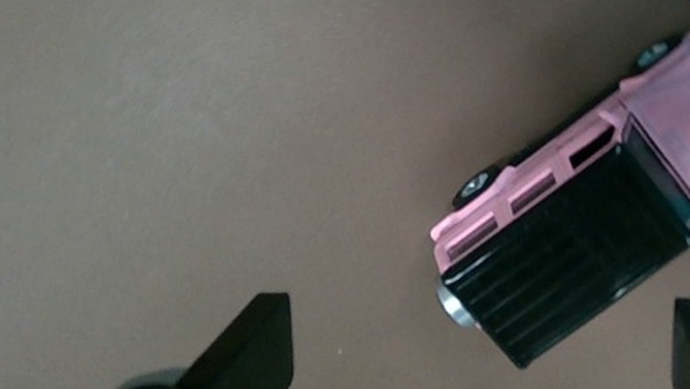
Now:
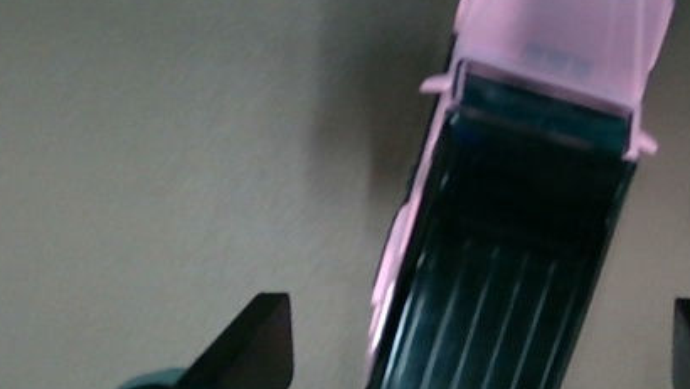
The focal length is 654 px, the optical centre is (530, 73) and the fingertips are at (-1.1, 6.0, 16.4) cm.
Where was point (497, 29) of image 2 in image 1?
[661, 108]
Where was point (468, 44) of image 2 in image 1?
[639, 106]
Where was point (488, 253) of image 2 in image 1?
[579, 237]
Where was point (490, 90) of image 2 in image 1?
[637, 142]
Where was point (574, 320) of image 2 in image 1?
[598, 307]
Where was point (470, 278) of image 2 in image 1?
[559, 246]
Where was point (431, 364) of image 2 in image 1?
[499, 282]
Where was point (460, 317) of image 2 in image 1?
[537, 264]
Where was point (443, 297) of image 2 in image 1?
[536, 246]
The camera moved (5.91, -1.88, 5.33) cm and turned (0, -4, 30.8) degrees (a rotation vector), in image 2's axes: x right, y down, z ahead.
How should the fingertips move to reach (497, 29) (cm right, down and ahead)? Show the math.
Match in image 1: (661, 108)
Lens distortion: small
With the camera's turn undone = (661, 108) rotated by (0, 4, -30.8) degrees = (707, 23)
Parallax in x = 707 - 497 = 210 px
Pixels from centre = 707 - 530 = 177 px
Depth = (focal length * move right - pixels from centre * move ahead) / parallax = (654 * 5.91 - 177 * 5.33) / 210 = (3865.14 - 943.41) / 210 = 2921.73 / 210 = 13.9 cm
Right of the camera = (x - centre x) * depth / focal length = (497 - 530) * 13.9 / 654 = -0.7 cm
Down from the camera = (y - centre y) * depth / focal length = (29 - 73) * 13.9 / 654 = -0.9 cm
From the fingertips = (right, down, depth) - fingertips = (-0.7, -0.9, 13.9) - (-1.1, 6.0, 16.4) = (0.4, -6.9, -2.5) cm
Between the fingers? no
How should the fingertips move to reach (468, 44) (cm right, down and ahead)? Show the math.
Match in image 1: (639, 106)
Lens distortion: small
With the camera's turn undone = (639, 106) rotated by (0, 4, -30.8) degrees = (686, 33)
Parallax in x = 686 - 468 = 218 px
Pixels from centre = 686 - 530 = 156 px
Depth = (focal length * move right - pixels from centre * move ahead) / parallax = (654 * 5.91 - 156 * 5.33) / 218 = (3865.14 - 831.48) / 218 = 3033.66 / 218 = 13.9 cm
Right of the camera = (x - centre x) * depth / focal length = (468 - 530) * 13.9 / 654 = -1.3 cm
Down from the camera = (y - centre y) * depth / focal length = (44 - 73) * 13.9 / 654 = -0.6 cm
From the fingertips = (right, down, depth) - fingertips = (-1.3, -0.6, 13.9) - (-1.1, 6.0, 16.4) = (-0.2, -6.6, -2.5) cm
Between the fingers? no
